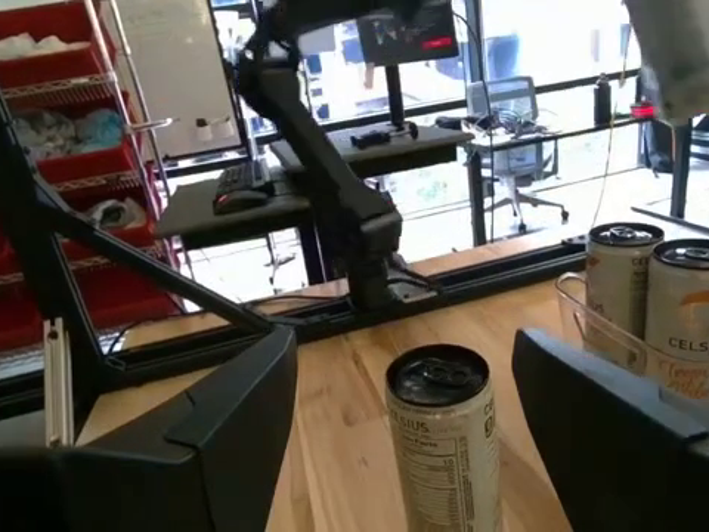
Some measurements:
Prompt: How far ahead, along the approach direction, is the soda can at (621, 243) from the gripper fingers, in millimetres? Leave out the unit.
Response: 257

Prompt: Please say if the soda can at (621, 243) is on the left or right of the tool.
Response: right

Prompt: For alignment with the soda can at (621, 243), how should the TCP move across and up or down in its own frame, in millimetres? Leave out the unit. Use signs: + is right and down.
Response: (185, 58)

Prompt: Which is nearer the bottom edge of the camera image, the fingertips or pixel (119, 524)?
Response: pixel (119, 524)

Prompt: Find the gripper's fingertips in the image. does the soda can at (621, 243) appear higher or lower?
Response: higher

